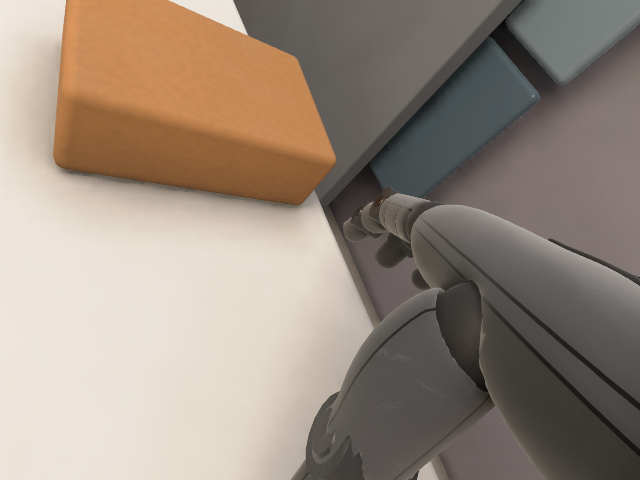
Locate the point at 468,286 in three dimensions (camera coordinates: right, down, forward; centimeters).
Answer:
(3.4, 1.1, 8.6)

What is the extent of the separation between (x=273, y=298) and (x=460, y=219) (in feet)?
0.488

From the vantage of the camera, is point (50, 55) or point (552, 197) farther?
point (552, 197)

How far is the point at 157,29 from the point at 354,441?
242 mm

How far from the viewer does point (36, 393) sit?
145 mm

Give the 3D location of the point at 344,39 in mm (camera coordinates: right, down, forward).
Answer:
(73, -599, 1113)

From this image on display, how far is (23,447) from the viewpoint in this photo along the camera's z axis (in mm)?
135

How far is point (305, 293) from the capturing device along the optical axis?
24.9 centimetres

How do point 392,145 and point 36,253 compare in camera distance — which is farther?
point 392,145

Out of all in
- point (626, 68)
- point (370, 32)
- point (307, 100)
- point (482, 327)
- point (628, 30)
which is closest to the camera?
point (482, 327)

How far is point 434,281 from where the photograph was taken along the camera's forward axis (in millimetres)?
105

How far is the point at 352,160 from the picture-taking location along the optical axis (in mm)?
1091

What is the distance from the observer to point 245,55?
0.263 meters

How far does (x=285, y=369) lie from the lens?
21.0 centimetres

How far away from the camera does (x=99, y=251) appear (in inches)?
7.40

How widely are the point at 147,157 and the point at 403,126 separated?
3.198 ft

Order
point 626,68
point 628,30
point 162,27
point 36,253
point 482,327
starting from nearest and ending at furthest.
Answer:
point 482,327
point 36,253
point 162,27
point 628,30
point 626,68

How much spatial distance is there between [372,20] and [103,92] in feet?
3.410

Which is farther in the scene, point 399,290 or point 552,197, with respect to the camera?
point 399,290

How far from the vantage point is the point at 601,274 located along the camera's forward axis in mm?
70

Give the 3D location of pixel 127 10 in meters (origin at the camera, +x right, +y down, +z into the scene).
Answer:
(-0.111, -0.133, 0.216)

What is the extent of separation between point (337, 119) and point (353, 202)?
1.357 ft
